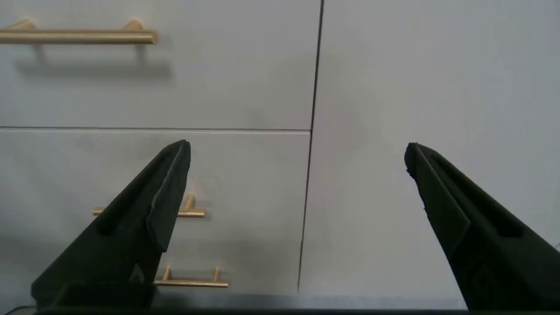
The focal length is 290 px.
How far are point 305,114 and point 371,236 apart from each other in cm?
28.7

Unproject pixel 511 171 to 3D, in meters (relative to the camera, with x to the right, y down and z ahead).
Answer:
(0.300, 0.017, 0.367)

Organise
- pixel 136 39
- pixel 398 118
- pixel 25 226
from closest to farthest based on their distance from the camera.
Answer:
pixel 136 39 → pixel 398 118 → pixel 25 226

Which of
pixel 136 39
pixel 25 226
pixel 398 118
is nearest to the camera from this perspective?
pixel 136 39

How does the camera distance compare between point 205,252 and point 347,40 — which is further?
point 205,252

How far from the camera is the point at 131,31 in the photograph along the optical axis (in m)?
0.22

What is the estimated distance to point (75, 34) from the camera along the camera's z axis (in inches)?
8.71

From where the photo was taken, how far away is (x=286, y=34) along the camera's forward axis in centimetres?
24.9

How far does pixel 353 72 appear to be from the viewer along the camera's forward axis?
0.27 metres

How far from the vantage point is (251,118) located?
1.028 feet

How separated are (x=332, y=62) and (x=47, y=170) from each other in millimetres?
387

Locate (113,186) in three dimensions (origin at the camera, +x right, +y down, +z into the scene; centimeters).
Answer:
(-23.1, 4.1, 39.7)

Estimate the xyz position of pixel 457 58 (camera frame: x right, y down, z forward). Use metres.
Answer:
(0.164, -0.092, 0.262)

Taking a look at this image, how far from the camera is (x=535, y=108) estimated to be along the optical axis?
0.30 meters

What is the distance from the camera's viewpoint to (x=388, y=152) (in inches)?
13.66

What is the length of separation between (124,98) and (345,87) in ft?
0.74

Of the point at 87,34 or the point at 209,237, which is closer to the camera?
the point at 87,34

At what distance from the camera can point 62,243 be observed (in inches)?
20.81

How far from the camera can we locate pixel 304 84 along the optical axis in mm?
284

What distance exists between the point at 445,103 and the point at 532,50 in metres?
0.08

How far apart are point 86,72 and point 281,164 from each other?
227 mm

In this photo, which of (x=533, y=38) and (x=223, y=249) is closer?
(x=533, y=38)

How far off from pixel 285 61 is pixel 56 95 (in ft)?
0.78
